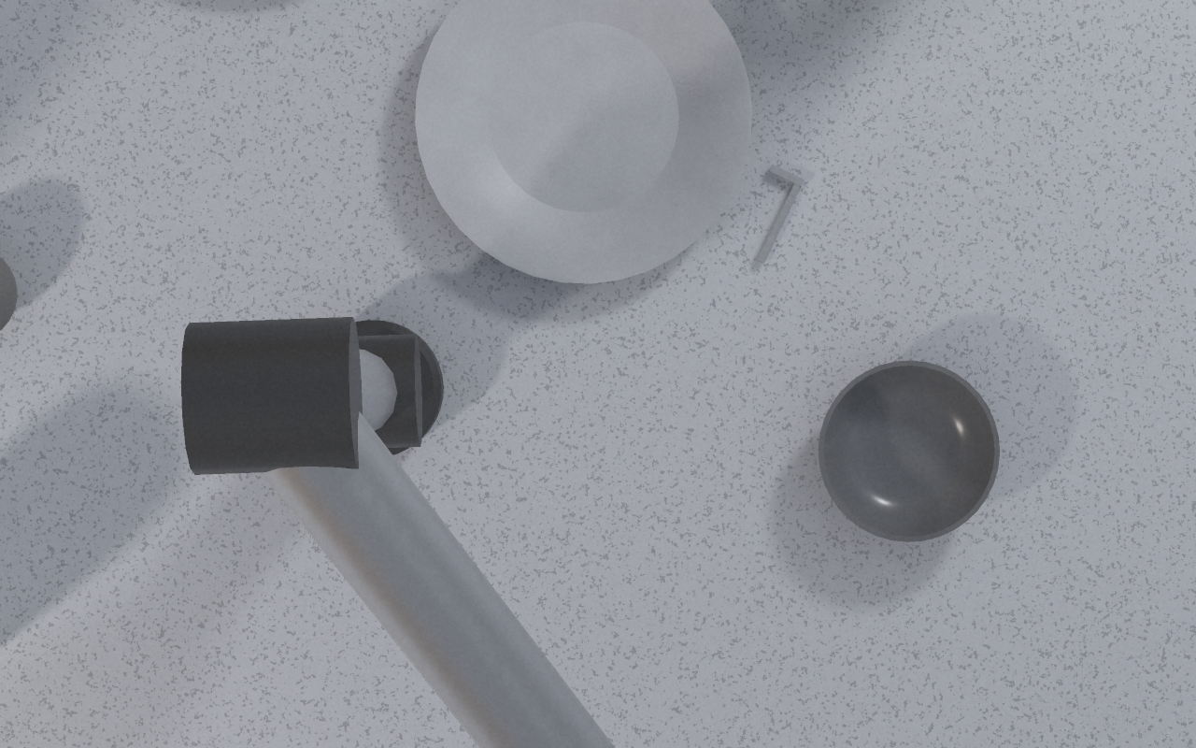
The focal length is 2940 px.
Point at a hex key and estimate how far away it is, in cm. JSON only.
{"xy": [782, 210], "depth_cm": 173.0}
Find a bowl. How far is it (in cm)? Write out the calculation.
Position in the image: (908, 451)
Edge pixels: (845, 387), (972, 514)
Apparent size = sqrt((972 - 845)^2 + (514 - 387)^2) = 180 px
Actual size ≈ 10.5 cm
Distance from the camera = focal length * actual size / apparent size = 2940 * 10.5 / 180 = 171.5 cm
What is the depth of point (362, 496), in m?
1.194
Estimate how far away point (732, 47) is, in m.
1.714
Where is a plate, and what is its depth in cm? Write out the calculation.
Position in the image: (583, 130)
Edge pixels: (418, 142), (748, 142)
Apparent size = 748 - 418 = 330 px
Actual size ≈ 19.3 cm
Distance from the camera = focal length * actual size / apparent size = 2940 * 19.3 / 330 = 171.9 cm
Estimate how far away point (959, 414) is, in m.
1.727
